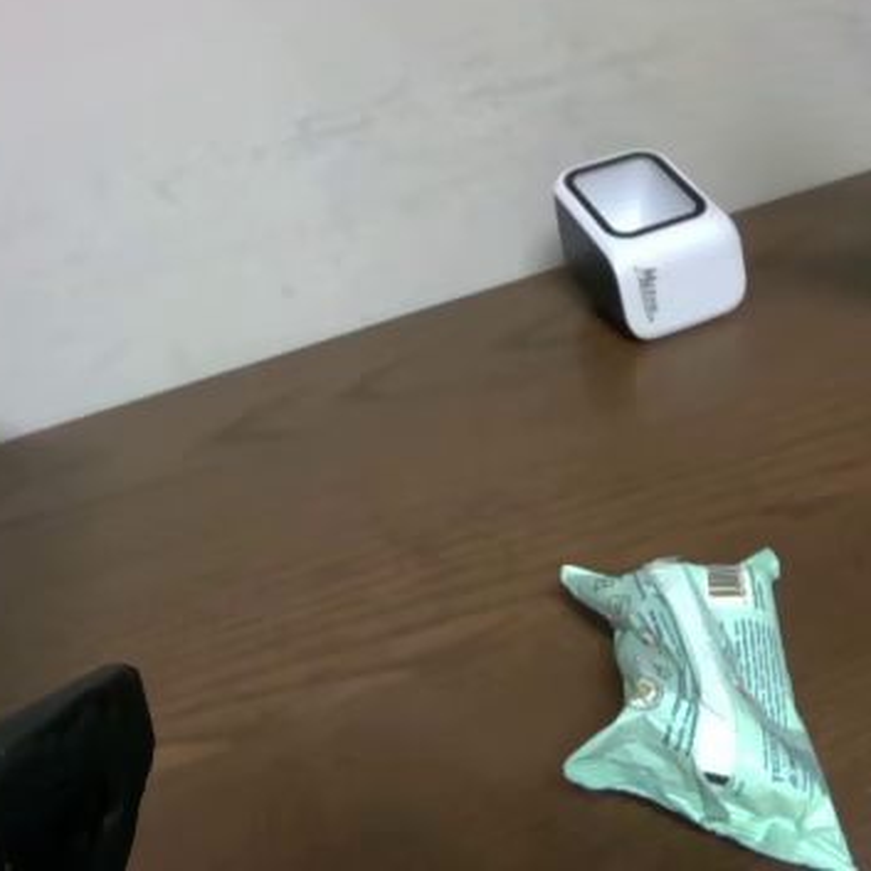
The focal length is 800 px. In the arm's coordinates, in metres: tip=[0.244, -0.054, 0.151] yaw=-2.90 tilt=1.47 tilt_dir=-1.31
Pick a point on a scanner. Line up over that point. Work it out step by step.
Scanner: at (647, 240)
Spot straight below the gripper: below the image
Error right in the image ~ 0.060 m
Error up in the image ~ 0.403 m
Image right, in the arm's axes = (cos(yaw), sin(yaw)) = (cos(-2.90), sin(-2.90)) = (-0.971, -0.239)
Image up, in the arm's axes = (-sin(yaw), cos(yaw)) = (0.239, -0.971)
Move = error right * image right + error up * image up = 0.060 * (-0.971, -0.239) + 0.403 * (0.239, -0.971) = (0.038, -0.406) m
Target = tip + move = (0.244, -0.054) + (0.038, -0.406) = (0.282, -0.460) m
Length of the move = sqrt(0.038**2 + (-0.406)**2) = 0.408 m
Already lined up (within 0.02 m)? 0.408 >= 0.02, so no
